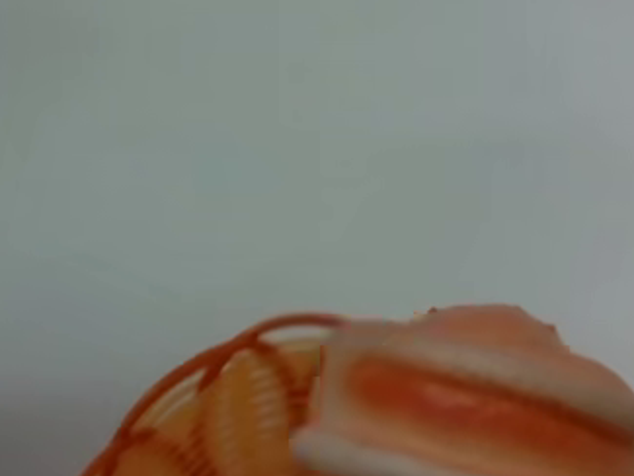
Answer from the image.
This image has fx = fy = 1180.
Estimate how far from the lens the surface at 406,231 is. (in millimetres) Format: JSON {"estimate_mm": 359}
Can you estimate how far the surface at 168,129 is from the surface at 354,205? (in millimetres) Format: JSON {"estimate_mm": 61}
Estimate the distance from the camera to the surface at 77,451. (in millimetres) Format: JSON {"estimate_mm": 305}
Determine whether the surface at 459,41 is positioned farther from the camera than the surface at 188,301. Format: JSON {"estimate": true}
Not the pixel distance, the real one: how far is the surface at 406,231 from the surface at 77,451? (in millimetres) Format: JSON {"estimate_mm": 119}
